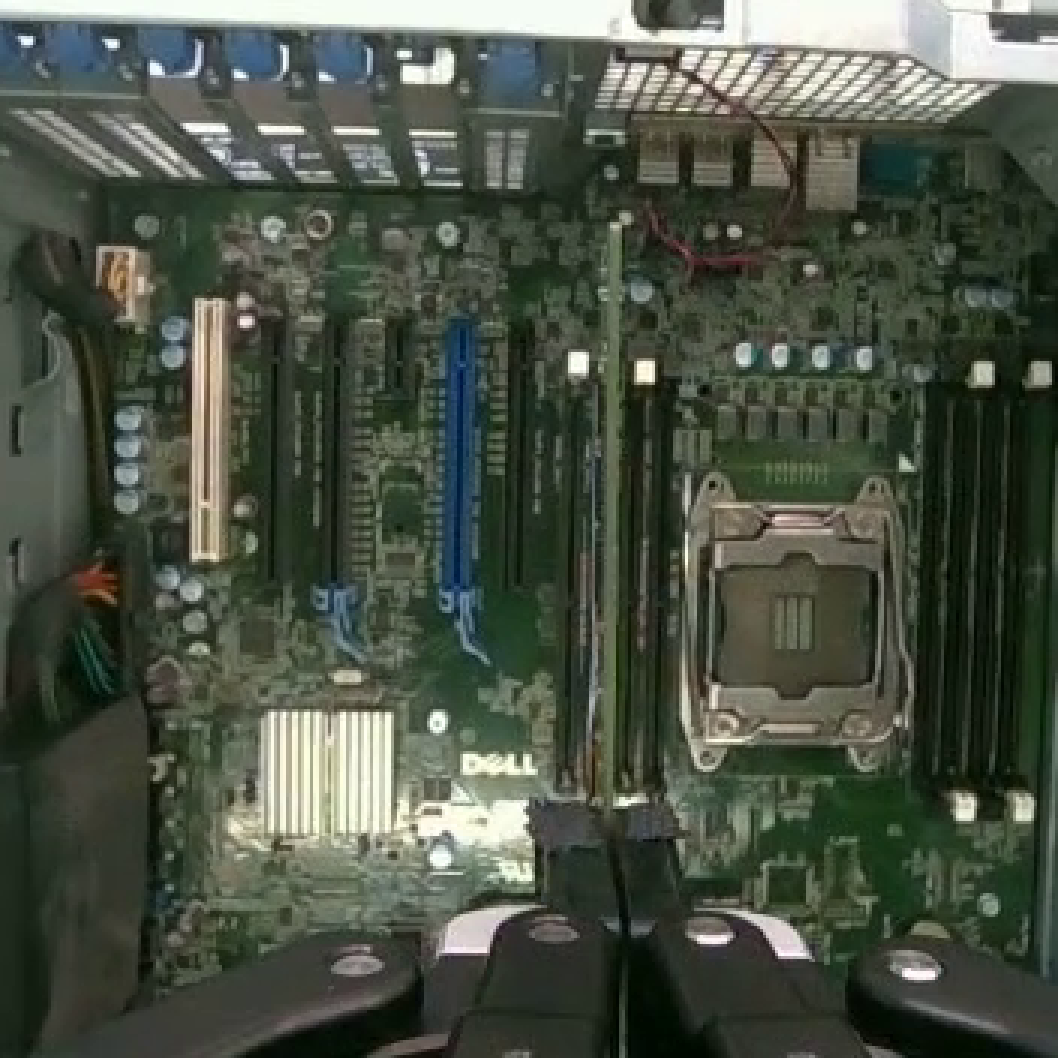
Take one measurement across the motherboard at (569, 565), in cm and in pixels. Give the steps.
Actual size ~ 30.4 cm
Edge pixels: (154, 581), (1043, 547)
Apparent size = sqrt((1043 - 154)**2 + (581 - 547)**2) = 890 px
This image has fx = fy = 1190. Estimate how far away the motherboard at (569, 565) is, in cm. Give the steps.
Depth = focal length * actual size / apparent size = 1190 * 30.4 / 890 = 40.6 cm
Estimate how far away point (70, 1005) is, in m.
0.314
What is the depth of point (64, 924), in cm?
30.7
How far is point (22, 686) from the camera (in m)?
0.327
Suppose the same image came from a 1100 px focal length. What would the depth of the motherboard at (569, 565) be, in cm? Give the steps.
Depth = focal length * actual size / apparent size = 1100 * 30.4 / 890 = 37.6 cm
